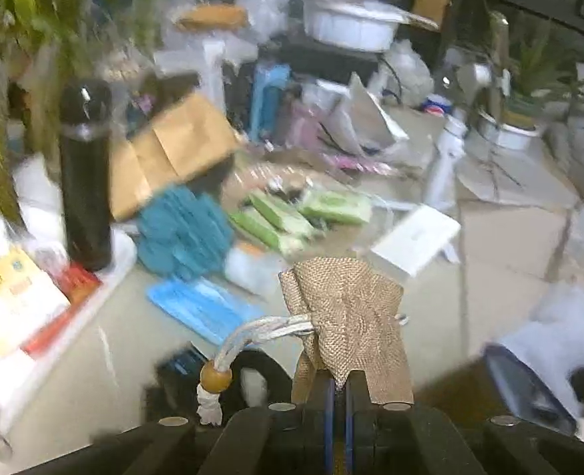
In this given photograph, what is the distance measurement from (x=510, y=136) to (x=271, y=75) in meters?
1.162

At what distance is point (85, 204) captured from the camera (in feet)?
1.783

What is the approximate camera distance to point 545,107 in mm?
1833

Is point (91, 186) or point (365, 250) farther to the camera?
point (365, 250)

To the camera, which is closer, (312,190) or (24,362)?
(24,362)

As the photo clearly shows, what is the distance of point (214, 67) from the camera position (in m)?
0.866

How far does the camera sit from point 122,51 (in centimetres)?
57.9

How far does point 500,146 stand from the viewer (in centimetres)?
171.8

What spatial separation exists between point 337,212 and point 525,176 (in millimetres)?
1096

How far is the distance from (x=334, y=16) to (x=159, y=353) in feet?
2.588

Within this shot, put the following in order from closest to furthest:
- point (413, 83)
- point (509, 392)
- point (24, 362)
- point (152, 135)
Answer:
point (509, 392)
point (24, 362)
point (152, 135)
point (413, 83)

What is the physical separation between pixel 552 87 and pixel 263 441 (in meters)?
2.014

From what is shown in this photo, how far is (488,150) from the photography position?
1.668 meters

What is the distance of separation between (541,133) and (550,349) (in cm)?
203.1

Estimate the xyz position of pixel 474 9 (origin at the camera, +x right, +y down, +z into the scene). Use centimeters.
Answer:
(66.7, -87.7, 164.2)

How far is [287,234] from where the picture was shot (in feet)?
2.230

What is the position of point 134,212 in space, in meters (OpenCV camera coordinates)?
(-0.226, -0.037, 0.686)

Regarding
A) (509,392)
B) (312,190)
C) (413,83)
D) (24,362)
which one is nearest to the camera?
(509,392)

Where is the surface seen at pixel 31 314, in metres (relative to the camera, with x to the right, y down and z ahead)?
(-0.281, 0.077, 0.474)

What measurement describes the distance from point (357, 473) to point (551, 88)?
6.542ft

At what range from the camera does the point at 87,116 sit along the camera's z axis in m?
0.486

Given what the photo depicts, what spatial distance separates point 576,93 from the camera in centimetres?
170.0

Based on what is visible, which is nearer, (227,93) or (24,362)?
(24,362)
